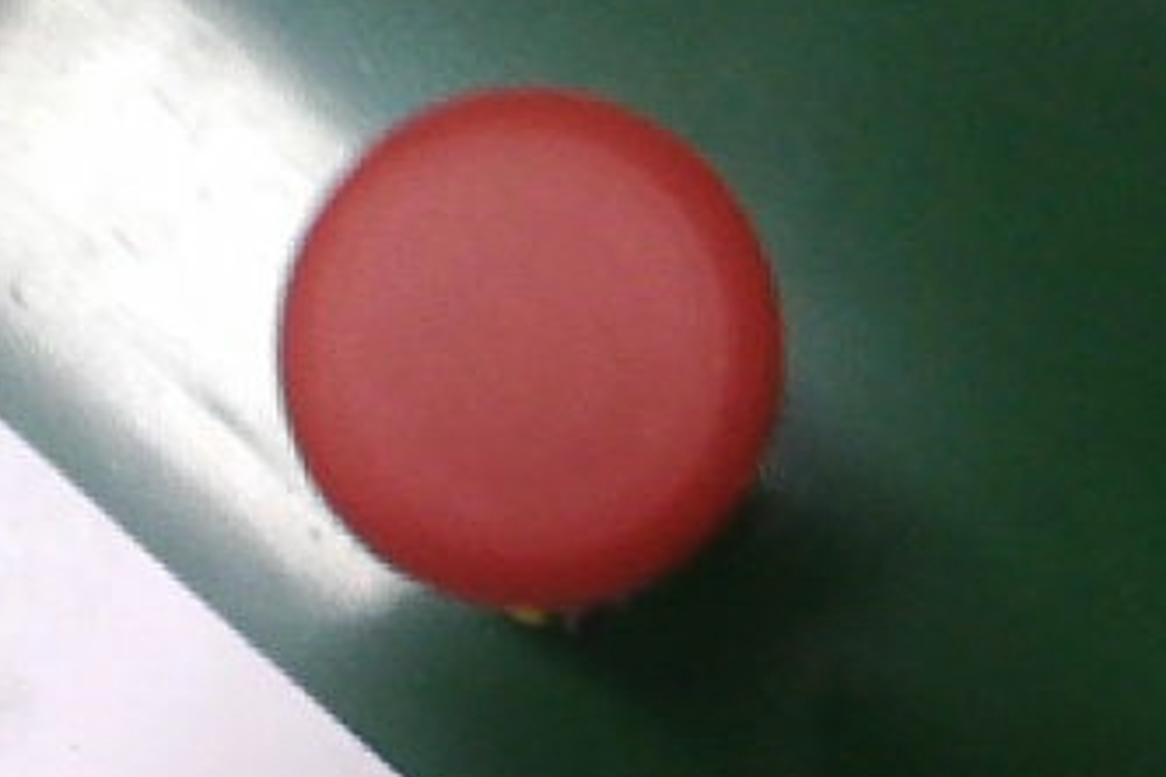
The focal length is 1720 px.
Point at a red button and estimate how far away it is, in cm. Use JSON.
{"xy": [530, 355], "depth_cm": 9.6}
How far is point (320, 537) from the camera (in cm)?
20.5
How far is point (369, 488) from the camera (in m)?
0.10
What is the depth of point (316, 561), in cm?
20.5
